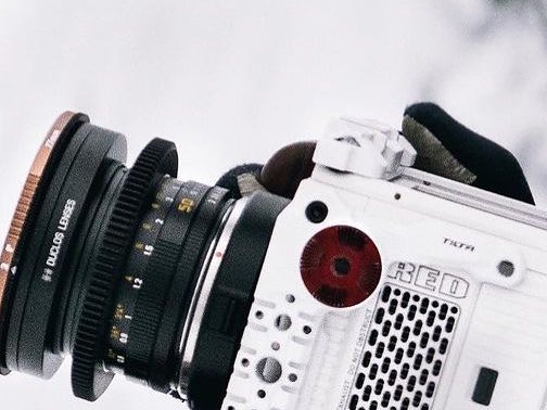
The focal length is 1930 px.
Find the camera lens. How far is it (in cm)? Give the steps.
Location: (124, 269)
Edge pixels: (3, 245), (250, 294)
Apparent size = sqrt((250 - 3)**2 + (294 - 245)**2) = 252 px
Physical size ~ 8.1 cm
Depth = focal length * physical size / apparent size = 1930 * 8.1 / 252 = 62.0 cm
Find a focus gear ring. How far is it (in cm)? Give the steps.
Location: (112, 264)
Edge pixels: (74, 393), (156, 138)
Apparent size = sqrt((156 - 74)**2 + (393 - 138)**2) = 268 px
Physical size ~ 8.6 cm
Depth = focal length * physical size / apparent size = 1930 * 8.6 / 268 = 61.9 cm
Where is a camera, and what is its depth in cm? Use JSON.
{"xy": [376, 346], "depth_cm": 58.1}
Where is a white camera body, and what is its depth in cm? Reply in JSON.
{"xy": [421, 364], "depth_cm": 57.9}
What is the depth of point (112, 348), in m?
0.622
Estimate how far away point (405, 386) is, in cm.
58.1
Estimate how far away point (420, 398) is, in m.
0.579
